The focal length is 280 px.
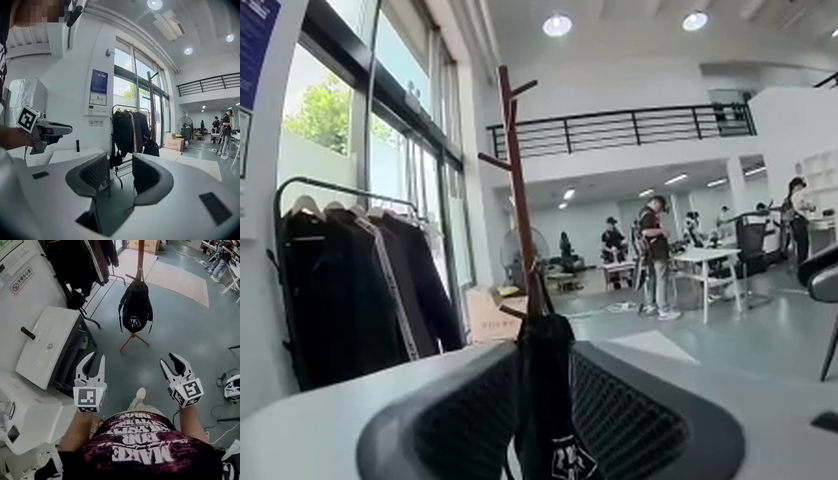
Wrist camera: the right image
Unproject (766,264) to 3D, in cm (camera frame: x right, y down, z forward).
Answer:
(272.4, 36.3, 283.6)

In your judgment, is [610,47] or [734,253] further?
[610,47]

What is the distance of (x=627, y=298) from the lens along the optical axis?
4.438m

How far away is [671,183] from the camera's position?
5778 millimetres

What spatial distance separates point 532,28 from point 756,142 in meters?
5.539

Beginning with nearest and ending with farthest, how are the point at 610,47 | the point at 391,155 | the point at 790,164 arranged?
the point at 391,155, the point at 790,164, the point at 610,47

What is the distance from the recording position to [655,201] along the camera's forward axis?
330.8 cm

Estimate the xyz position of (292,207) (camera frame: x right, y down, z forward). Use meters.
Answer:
(-0.869, -0.094, 0.798)

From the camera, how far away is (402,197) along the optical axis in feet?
7.741

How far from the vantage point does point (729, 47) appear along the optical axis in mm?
4793

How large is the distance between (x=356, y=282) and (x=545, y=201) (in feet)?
17.553

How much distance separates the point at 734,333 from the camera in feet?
7.719

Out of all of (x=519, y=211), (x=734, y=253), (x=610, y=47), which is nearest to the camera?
(x=519, y=211)

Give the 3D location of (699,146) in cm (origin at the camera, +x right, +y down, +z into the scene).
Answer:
(337.1, -190.4, 515.1)

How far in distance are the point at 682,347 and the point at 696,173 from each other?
444.5 centimetres

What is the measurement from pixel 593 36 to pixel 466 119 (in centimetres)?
353.0

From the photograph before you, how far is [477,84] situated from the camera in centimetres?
478.0

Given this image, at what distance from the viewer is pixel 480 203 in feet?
14.363

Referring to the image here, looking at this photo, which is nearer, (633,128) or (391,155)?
(391,155)

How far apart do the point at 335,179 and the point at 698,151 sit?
6.044m

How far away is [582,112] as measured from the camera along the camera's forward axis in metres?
5.291

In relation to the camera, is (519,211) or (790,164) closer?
(519,211)

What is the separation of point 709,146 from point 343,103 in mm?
6189
